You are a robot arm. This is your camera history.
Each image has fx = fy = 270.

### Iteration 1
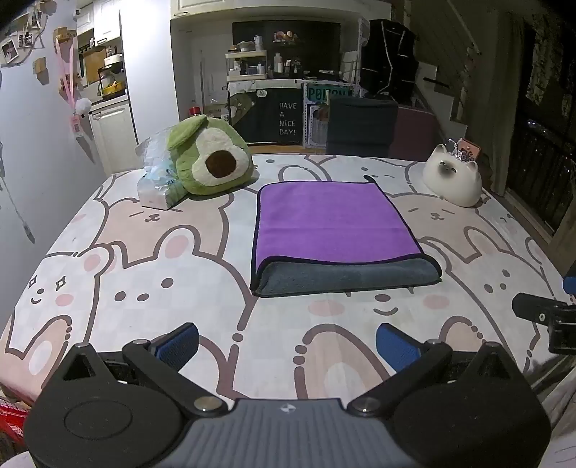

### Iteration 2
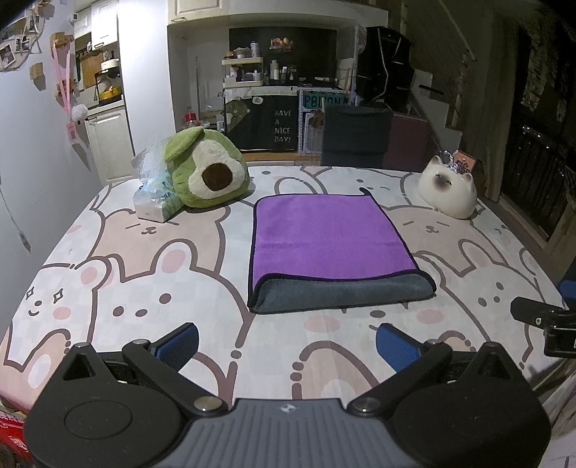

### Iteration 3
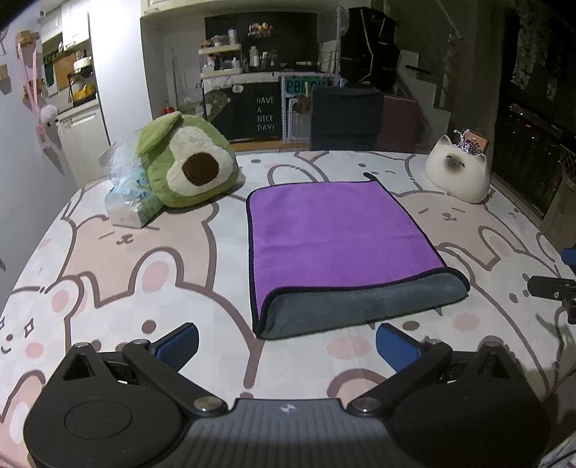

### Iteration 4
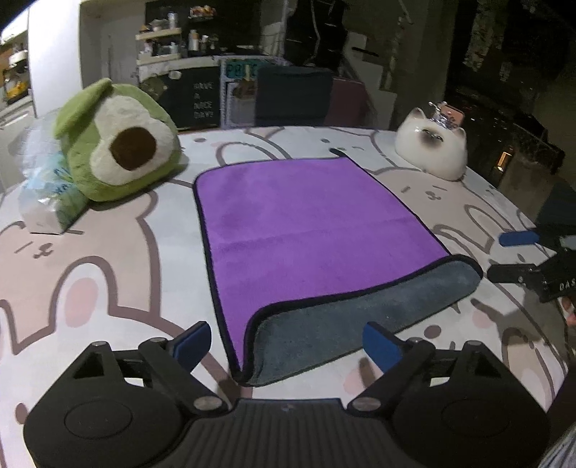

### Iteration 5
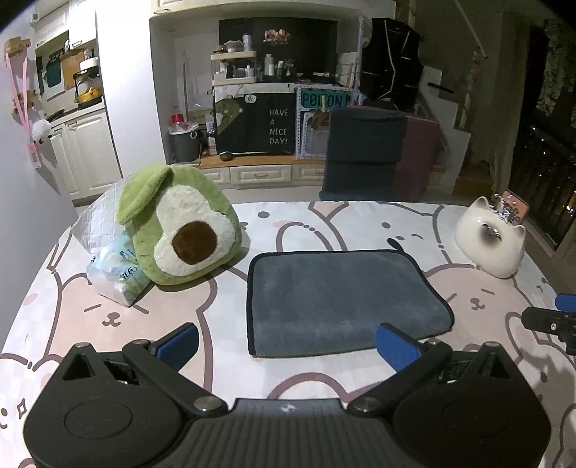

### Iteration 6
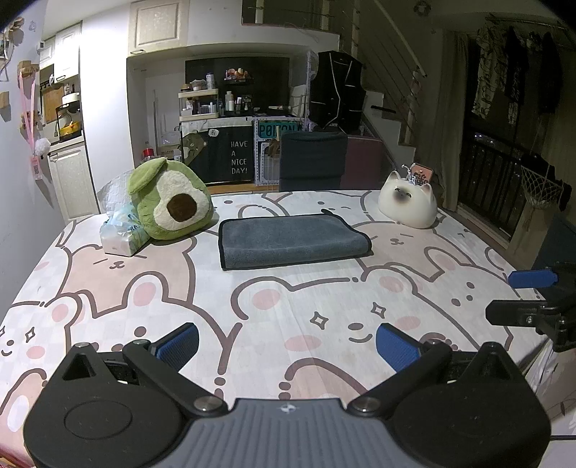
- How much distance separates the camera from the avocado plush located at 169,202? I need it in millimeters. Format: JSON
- {"result_mm": 530}
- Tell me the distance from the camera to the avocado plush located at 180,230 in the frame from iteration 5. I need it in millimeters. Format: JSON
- {"result_mm": 374}
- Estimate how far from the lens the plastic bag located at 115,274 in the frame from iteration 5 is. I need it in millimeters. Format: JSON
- {"result_mm": 344}
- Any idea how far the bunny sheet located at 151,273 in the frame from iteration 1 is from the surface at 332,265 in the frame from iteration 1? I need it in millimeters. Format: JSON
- {"result_mm": 294}
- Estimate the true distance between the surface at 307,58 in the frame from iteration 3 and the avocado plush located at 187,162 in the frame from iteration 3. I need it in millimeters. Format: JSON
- {"result_mm": 2210}
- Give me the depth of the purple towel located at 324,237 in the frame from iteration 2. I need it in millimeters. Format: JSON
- {"result_mm": 505}
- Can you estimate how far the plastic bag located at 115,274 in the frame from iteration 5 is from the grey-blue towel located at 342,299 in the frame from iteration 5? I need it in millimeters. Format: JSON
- {"result_mm": 345}
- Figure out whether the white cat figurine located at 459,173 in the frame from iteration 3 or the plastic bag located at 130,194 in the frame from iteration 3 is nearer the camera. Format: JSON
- {"result": "plastic bag"}
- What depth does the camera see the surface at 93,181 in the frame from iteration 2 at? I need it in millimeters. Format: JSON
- {"result_mm": 1003}
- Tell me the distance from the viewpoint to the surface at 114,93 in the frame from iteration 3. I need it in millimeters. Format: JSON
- {"result_mm": 1468}
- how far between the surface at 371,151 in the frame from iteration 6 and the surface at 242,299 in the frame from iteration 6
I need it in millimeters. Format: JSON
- {"result_mm": 2054}
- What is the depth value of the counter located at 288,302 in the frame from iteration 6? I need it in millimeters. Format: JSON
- {"result_mm": 429}
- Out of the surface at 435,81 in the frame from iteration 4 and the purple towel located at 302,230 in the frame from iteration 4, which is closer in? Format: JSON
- {"result": "purple towel located at 302,230 in the frame from iteration 4"}
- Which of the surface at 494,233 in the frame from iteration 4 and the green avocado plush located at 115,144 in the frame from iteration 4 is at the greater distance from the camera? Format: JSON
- {"result": "surface at 494,233 in the frame from iteration 4"}
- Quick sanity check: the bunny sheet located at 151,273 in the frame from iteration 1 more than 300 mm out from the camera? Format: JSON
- {"result": true}
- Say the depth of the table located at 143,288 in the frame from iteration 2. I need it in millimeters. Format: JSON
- {"result_mm": 406}
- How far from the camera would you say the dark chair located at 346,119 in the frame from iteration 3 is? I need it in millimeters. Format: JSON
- {"result_mm": 1179}
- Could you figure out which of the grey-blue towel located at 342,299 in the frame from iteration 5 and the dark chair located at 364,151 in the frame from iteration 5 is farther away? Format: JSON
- {"result": "dark chair"}
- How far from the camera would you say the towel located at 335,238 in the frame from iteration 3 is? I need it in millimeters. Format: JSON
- {"result_mm": 414}
